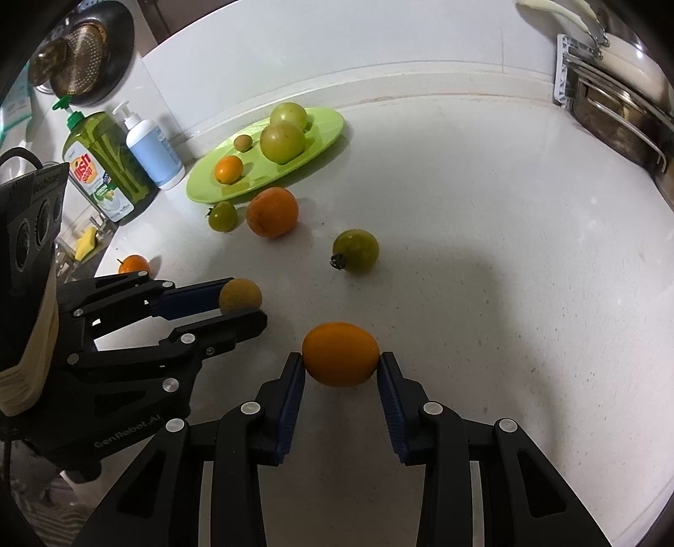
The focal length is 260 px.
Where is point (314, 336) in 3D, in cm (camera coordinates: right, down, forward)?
(-1.1, 2.1, 11.4)

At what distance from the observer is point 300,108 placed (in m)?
0.273

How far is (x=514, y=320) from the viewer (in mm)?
127

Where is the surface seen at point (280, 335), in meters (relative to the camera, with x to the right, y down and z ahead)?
(-0.038, 0.029, 0.159)

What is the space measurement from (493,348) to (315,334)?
97 millimetres

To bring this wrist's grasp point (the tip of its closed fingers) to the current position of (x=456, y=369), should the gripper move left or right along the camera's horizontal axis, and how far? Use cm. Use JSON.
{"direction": "right", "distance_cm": 6.1}

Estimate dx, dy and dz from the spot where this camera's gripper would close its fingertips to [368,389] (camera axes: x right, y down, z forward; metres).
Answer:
(0.014, 0.017, 0.001)

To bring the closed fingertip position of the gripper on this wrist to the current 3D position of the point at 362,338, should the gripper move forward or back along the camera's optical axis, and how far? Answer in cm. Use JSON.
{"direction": "back", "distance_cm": 1.8}

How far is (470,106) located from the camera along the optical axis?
0.925 feet

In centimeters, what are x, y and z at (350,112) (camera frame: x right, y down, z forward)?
(1.5, -26.9, 32.7)

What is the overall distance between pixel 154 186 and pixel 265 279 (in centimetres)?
36.9

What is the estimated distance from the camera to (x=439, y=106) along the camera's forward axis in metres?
0.293

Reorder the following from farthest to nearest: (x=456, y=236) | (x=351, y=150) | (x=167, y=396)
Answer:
(x=351, y=150)
(x=456, y=236)
(x=167, y=396)

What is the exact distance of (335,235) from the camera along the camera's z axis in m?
0.193

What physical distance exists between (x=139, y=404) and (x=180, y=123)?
18.87 inches

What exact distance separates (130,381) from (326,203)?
0.194 metres

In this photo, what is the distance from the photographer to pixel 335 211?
0.681 ft

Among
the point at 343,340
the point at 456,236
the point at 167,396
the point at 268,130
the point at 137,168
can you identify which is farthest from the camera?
the point at 137,168

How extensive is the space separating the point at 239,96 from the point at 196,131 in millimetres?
105

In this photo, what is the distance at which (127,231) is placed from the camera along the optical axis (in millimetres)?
329

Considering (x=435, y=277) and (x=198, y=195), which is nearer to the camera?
(x=435, y=277)

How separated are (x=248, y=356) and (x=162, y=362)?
2.86 inches

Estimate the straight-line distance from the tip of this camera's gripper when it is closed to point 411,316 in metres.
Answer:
0.048

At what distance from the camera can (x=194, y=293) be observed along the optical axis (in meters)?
0.136

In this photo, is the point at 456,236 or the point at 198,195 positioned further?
the point at 198,195

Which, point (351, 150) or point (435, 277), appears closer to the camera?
point (435, 277)

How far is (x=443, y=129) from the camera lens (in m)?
0.251
